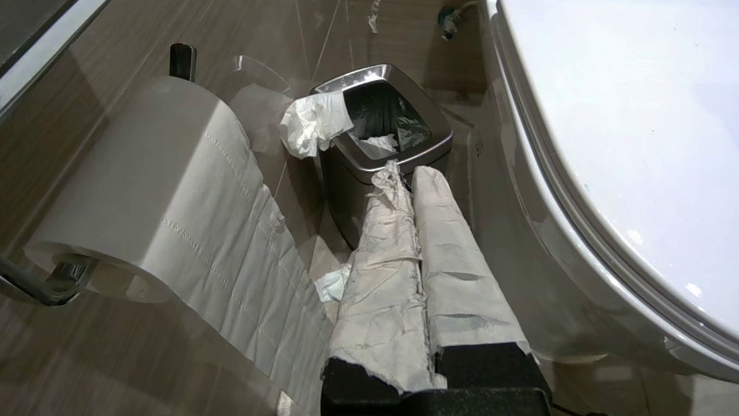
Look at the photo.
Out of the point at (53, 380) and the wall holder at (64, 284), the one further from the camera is the point at (53, 380).
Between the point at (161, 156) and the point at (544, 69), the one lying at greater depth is the point at (544, 69).
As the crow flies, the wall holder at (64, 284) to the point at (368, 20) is 39in.
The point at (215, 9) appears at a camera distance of 15in.
